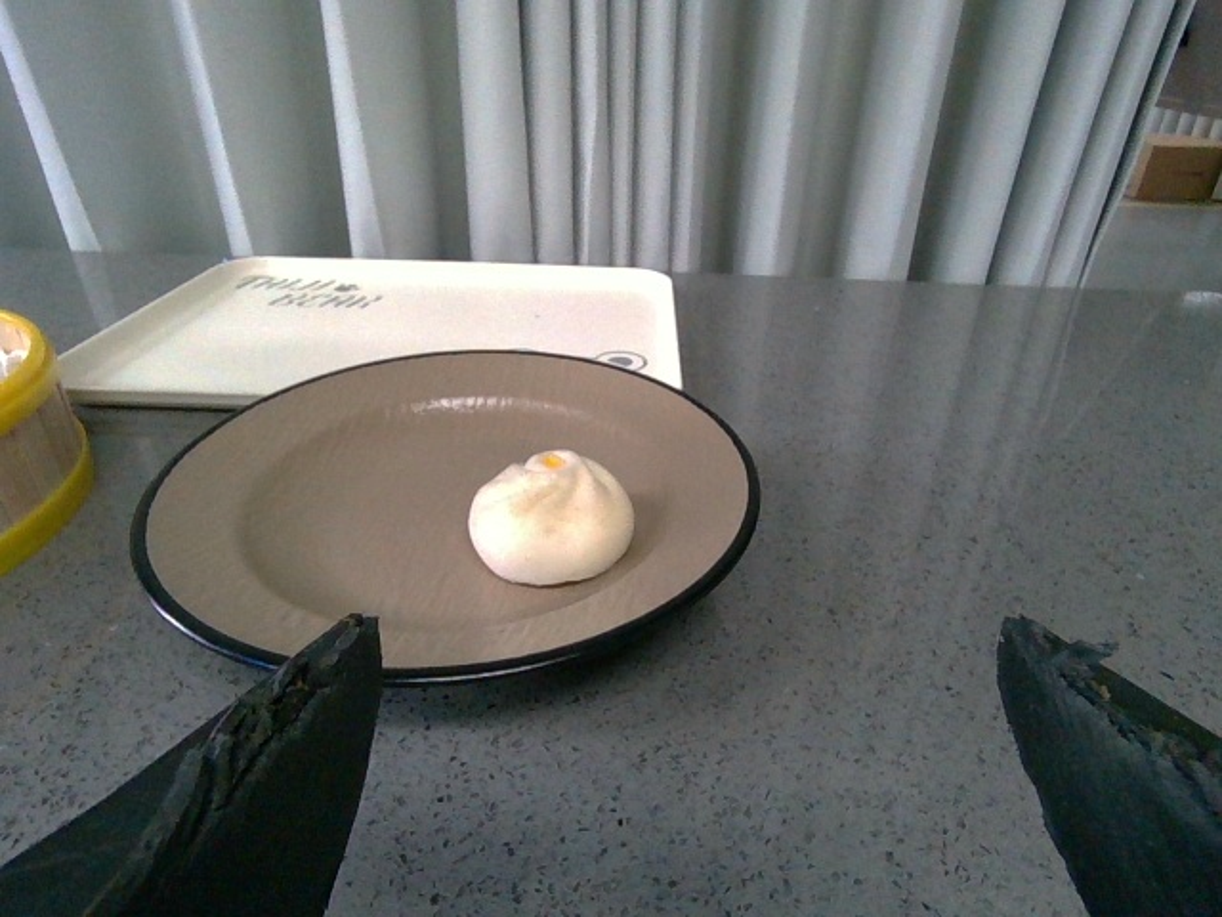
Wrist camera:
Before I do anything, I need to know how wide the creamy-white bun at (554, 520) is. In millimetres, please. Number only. 56
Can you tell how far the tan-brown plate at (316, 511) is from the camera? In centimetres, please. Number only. 30.3
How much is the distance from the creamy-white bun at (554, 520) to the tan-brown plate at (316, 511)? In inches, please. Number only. 4.3
